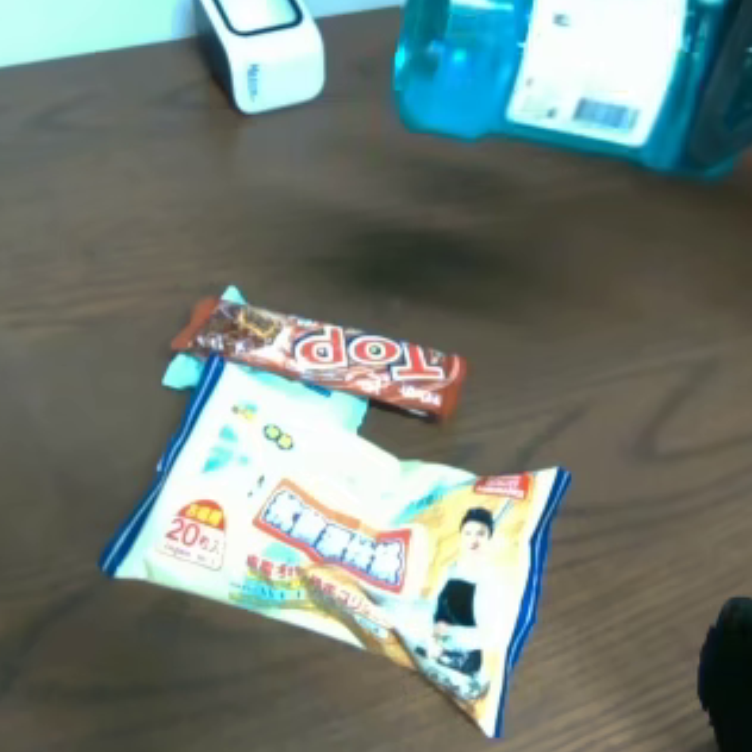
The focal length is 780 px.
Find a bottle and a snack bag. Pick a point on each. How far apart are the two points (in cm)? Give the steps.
Bottle: pixel (558, 36), depth ≈ 26.5 cm
Snack bag: pixel (379, 548), depth ≈ 39.9 cm
Difference across the image ≈ 21.4 cm
Depth difference = 39.9 - 26.5 = 13.4 cm
Total distance = √(difference across the image² + depth difference²) = √(21.4² + 13.4²) = 25.2 cm
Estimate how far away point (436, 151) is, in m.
0.671
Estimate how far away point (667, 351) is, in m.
0.546
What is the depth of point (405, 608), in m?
0.383
